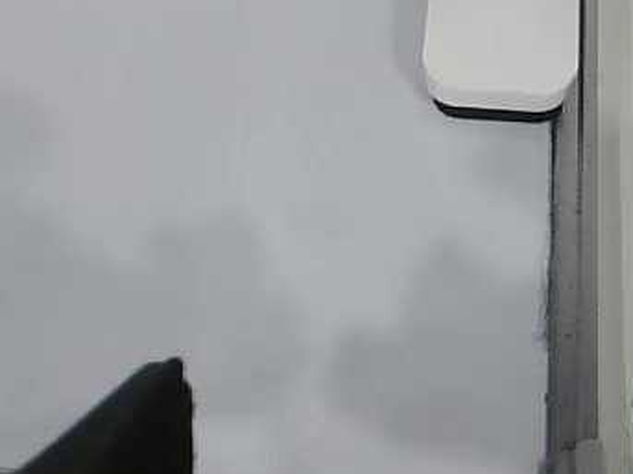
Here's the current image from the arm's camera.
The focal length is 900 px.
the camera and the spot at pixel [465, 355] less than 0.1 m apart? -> No.
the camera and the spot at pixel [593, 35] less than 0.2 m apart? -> No.
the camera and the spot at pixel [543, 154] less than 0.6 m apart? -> Yes.
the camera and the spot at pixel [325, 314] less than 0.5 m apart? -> Yes.
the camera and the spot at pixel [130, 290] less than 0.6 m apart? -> Yes.
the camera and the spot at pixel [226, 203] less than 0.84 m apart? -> Yes.
